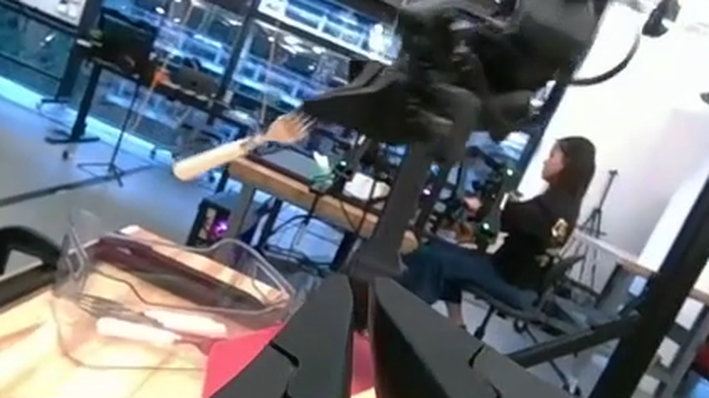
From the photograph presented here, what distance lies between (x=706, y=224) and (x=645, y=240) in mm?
4526

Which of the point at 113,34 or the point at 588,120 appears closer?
the point at 113,34

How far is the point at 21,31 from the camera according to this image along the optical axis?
444.2 cm

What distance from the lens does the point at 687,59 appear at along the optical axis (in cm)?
463.0

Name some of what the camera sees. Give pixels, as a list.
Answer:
- clear bin (170, 294)
- pale fork (229, 151)

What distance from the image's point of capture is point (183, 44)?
4.458 m

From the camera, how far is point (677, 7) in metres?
4.482

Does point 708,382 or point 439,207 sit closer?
point 439,207

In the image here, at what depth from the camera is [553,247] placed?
2.591m

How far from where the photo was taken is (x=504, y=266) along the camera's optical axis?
8.738 ft

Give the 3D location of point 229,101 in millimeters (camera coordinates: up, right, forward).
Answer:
(795, -1028, 4391)

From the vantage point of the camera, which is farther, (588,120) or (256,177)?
(588,120)

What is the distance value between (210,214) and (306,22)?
2422 mm

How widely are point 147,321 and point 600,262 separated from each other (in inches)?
162.77

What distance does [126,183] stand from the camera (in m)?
3.810

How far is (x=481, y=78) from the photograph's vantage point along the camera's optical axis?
0.463m

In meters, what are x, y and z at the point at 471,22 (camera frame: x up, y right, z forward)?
(0.139, 0.091, 0.440)

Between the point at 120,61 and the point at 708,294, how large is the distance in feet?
14.131
